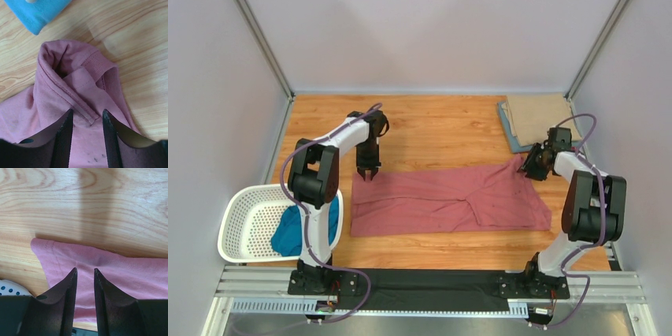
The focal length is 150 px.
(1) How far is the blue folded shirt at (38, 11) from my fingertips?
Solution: ~3.9 inches
